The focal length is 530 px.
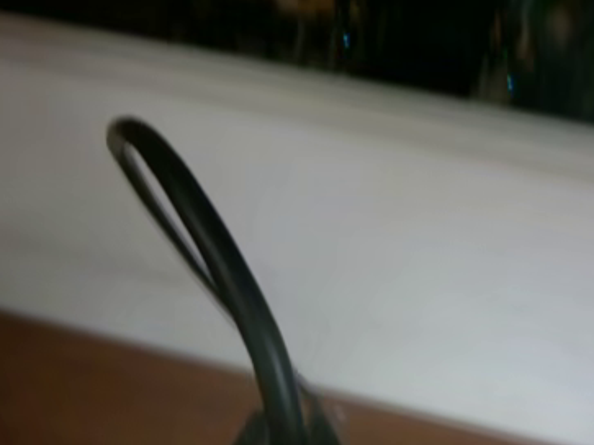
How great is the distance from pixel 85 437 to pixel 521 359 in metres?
0.513

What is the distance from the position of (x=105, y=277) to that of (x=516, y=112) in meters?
0.517

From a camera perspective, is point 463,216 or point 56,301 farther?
point 56,301

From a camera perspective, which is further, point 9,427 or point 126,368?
point 126,368

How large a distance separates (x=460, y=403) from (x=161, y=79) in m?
0.525

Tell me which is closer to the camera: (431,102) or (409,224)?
(431,102)

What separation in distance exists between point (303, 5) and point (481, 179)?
266mm

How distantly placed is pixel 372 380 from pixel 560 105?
39.3cm

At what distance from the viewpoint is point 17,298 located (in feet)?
2.398

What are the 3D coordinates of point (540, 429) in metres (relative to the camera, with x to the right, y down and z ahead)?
(0.313, 0.266, 0.664)

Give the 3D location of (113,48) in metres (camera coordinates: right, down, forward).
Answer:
(-0.178, -0.169, 0.524)

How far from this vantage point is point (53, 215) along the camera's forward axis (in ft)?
2.110

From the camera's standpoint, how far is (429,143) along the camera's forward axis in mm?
505

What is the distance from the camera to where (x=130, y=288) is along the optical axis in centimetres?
68.0

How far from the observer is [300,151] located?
53.7cm

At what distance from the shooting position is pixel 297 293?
0.630 meters

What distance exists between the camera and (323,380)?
69.5cm

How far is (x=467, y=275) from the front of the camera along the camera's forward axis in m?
0.570

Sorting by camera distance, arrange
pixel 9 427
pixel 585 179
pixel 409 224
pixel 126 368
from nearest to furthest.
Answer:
pixel 585 179 < pixel 409 224 < pixel 9 427 < pixel 126 368

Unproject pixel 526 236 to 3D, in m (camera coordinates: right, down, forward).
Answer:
(0.231, 0.014, 0.534)

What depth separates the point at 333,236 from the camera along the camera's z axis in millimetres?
580

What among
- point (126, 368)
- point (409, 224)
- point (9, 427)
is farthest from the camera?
point (126, 368)

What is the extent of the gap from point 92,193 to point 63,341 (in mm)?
229
